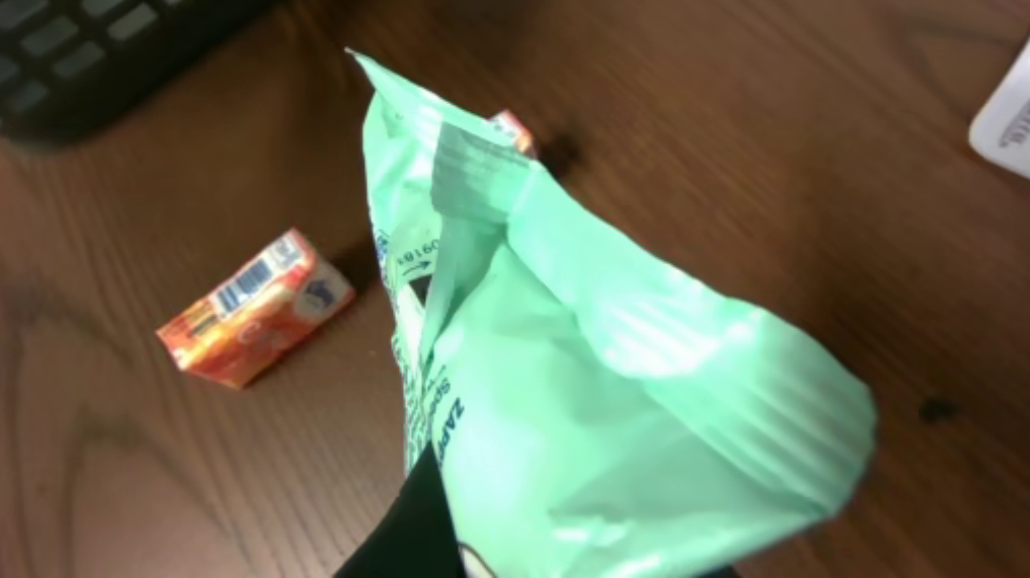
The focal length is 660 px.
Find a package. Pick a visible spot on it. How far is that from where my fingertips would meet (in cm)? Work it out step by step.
Where the fingertips would meet: pixel (521, 452), depth ≈ 9.5 cm
Package: pixel (288, 291), depth ≈ 29.0 cm
Ahead = object depth − fingertip depth = 29.0 − 9.5 = 19.5 cm
Right of the fingertips ≈ -10.3 cm
Down from the fingertips ≈ 0.1 cm
Distance = √(ahead² + right² + down²) = √(19.5² + (-10.3)² + 0.1²) = 22.1 cm
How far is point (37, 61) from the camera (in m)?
0.354
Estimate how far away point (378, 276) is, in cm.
34.1
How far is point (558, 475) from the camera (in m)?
0.062
